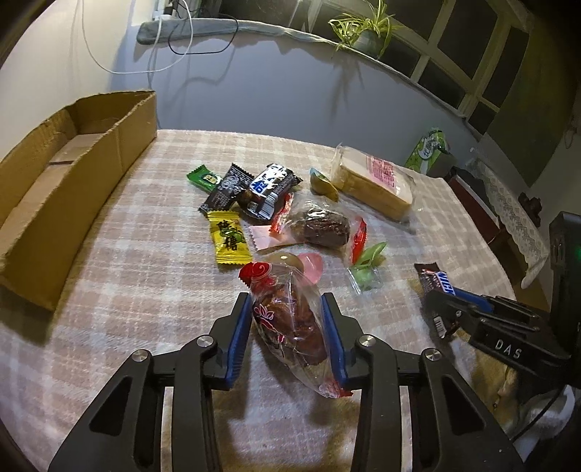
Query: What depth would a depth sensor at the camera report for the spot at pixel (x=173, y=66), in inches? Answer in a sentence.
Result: The distance between the lens and the spot at pixel (x=173, y=66) is 17.4 in.
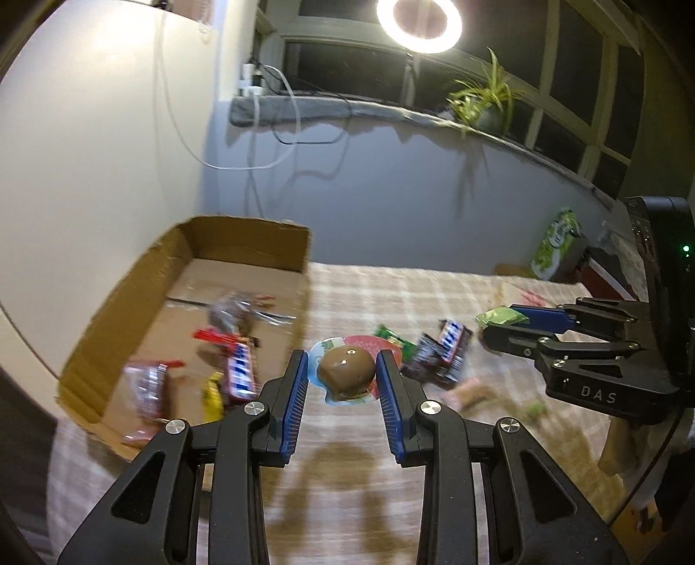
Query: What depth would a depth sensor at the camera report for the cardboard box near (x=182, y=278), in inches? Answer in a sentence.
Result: The distance between the lens and the cardboard box near (x=182, y=278) is 10.9 in.
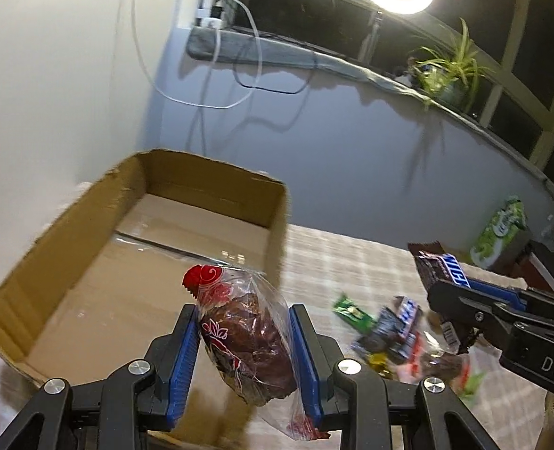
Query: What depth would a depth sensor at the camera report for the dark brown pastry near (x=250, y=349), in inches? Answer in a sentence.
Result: The distance between the lens and the dark brown pastry near (x=250, y=349) is 3.6 in.
